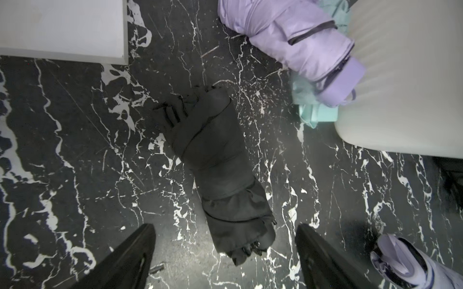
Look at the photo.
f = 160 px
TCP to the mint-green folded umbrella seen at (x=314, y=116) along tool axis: 0.137 metres
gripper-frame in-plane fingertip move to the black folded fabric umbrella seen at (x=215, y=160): Left: 0.010 metres and up: 0.009 metres
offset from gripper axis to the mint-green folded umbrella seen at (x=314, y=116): Right: 0.113 metres and up: 0.021 metres
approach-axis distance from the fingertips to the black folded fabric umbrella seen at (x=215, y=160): 0.057 metres
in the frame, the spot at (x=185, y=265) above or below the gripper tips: Below
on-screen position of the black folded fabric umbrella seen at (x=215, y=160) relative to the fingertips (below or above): Above
